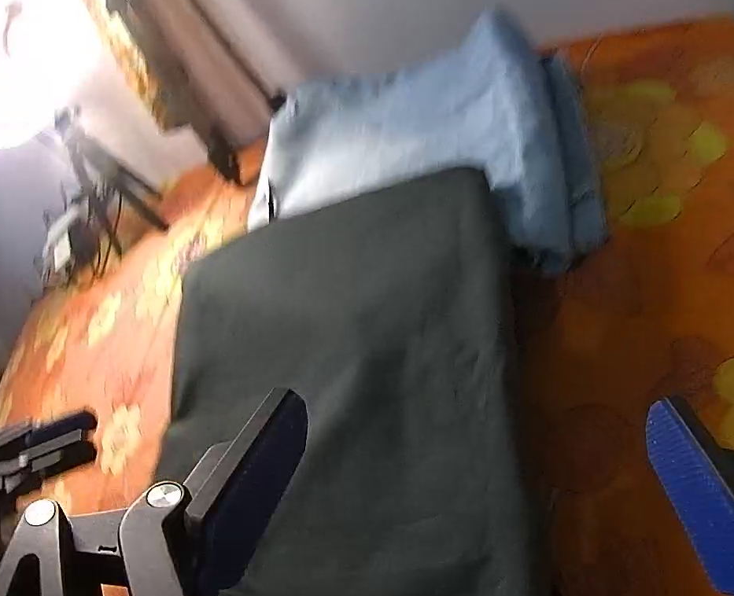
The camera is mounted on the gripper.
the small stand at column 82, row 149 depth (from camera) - 49.9 cm.
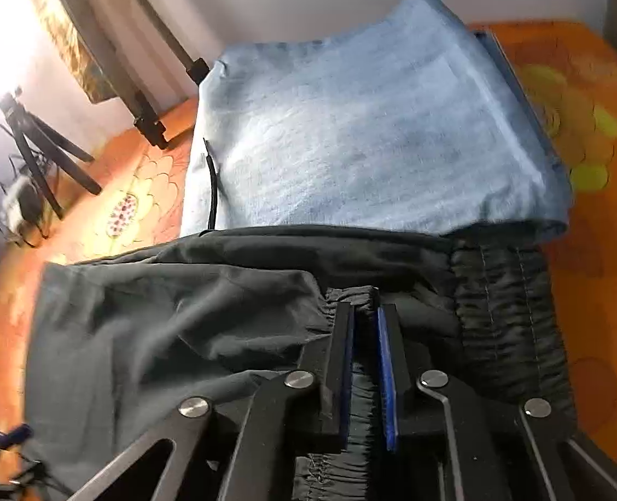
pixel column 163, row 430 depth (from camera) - 6.3 cm.
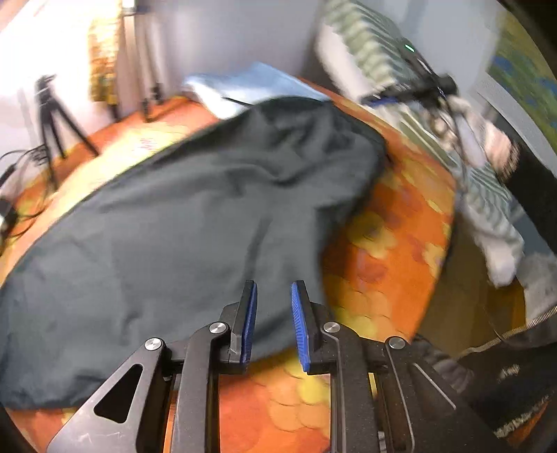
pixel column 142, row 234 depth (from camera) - 19.1 cm.
